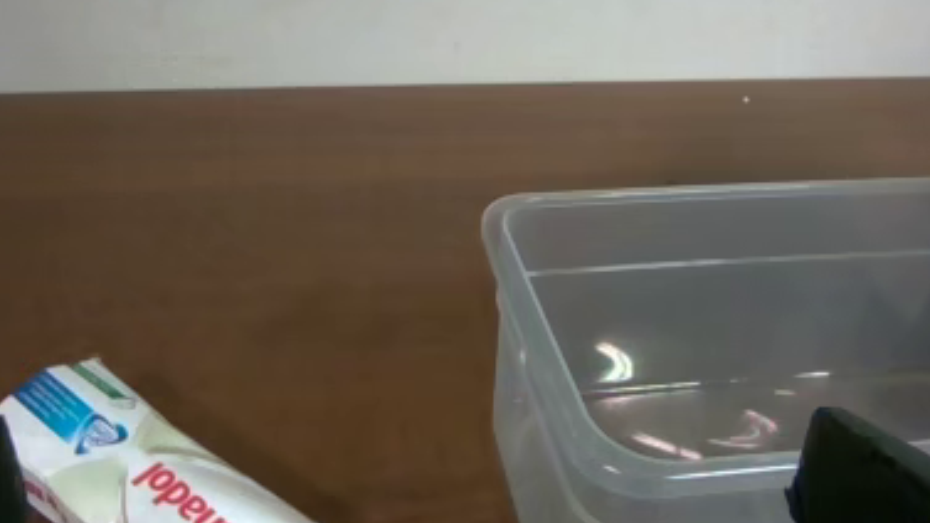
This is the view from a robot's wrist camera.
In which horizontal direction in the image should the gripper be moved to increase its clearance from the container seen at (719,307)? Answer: left
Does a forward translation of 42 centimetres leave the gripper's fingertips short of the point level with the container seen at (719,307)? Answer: no
